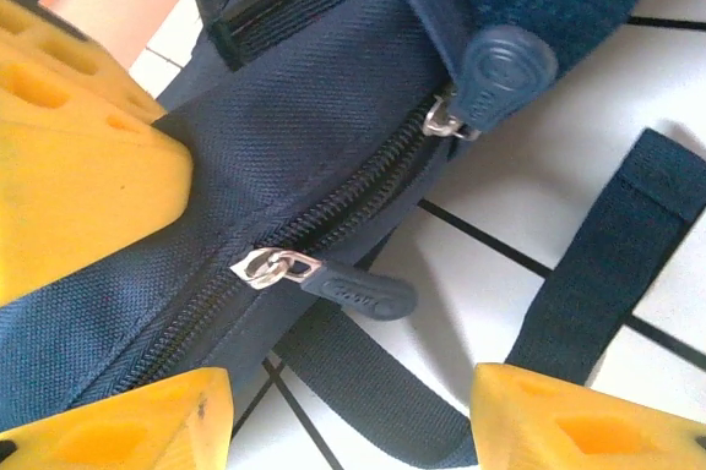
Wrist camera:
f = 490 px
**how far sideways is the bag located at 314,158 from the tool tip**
The side-to-side move that centers the gripper on the bag located at 314,158 is 0.7 centimeters left.

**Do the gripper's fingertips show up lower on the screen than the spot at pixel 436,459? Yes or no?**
No.

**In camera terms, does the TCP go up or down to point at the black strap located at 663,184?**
From the wrist cam's viewpoint, getting the tool on the black strap located at 663,184 means going up.

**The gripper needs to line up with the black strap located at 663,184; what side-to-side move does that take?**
I need to move sideways to line up with the black strap located at 663,184, and the move is 9.5 centimeters right.

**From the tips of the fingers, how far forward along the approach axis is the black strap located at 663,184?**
To be level with the black strap located at 663,184, the gripper must still advance 6.6 centimeters.

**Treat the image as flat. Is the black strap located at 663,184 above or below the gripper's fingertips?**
The black strap located at 663,184 appears above the gripper's fingertips in the image.

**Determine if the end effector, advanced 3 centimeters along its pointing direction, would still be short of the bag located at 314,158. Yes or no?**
no

